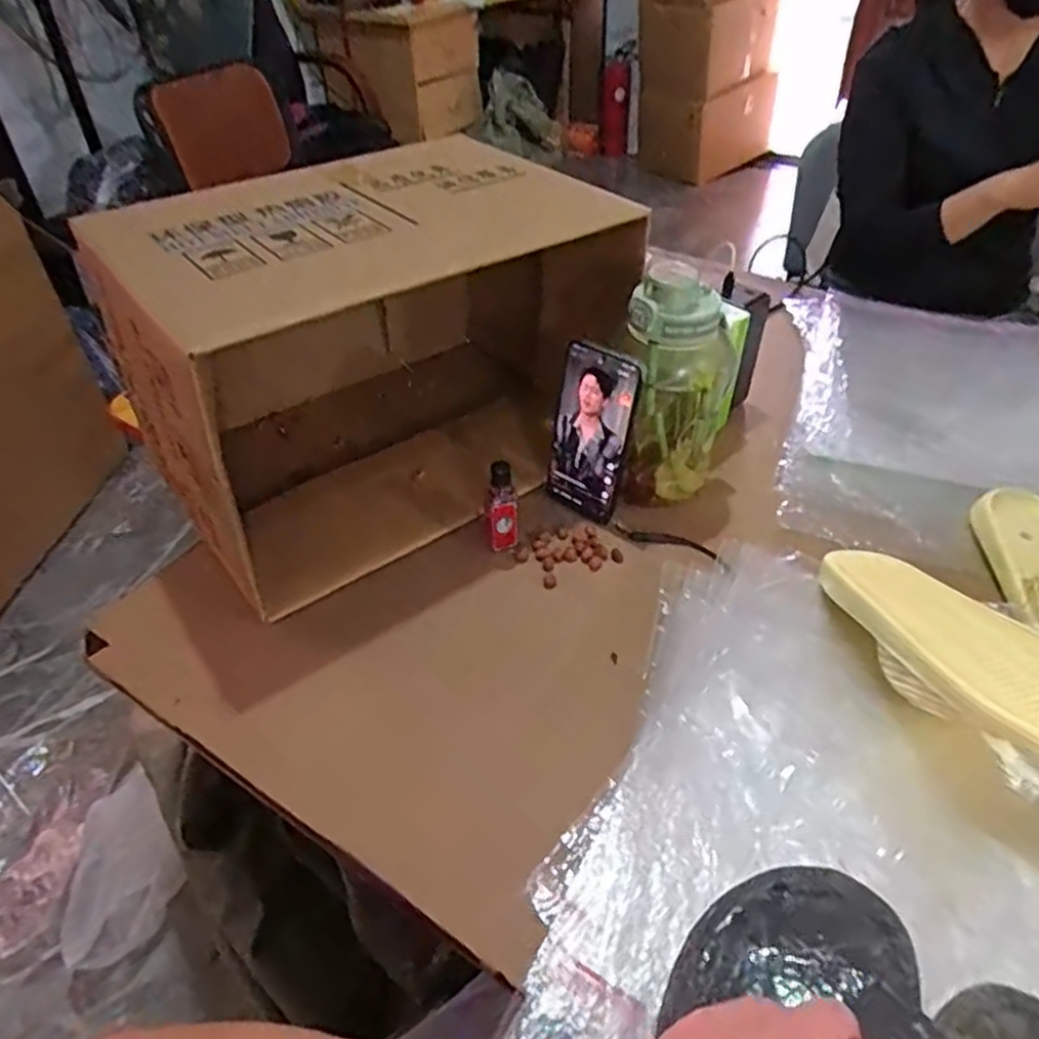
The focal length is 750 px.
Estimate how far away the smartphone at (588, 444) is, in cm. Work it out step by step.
Opposite edges: (607, 348), (573, 509)
Real size across the view ≈ 14.4 cm
Size in pixels = sqrt((607 - 573)^2 + (509 - 348)^2) = 165 px
Distance from the camera = focal length * real size / size in pixels = 750 * 14.4 / 165 = 65.5 cm
